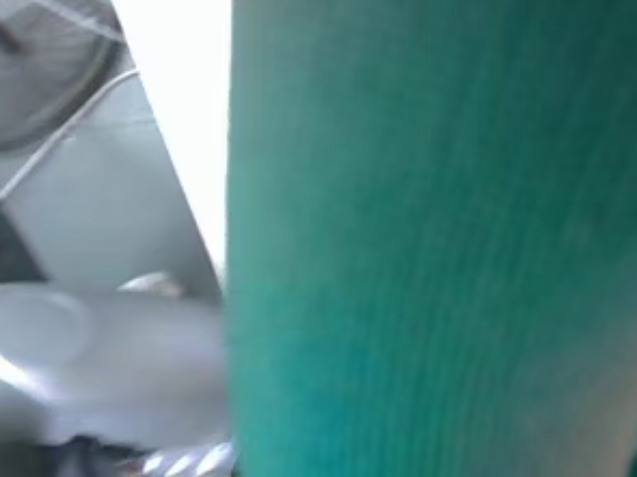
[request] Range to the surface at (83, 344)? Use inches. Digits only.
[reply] 17.3
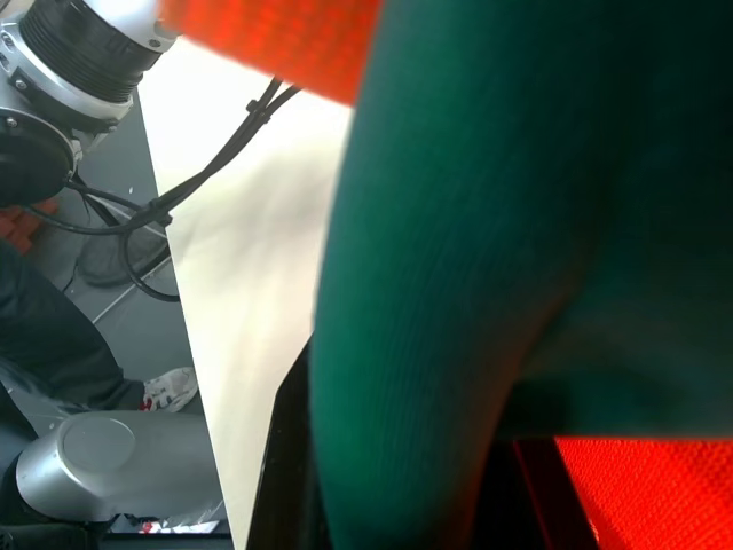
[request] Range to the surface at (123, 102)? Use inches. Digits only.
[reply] 9.9
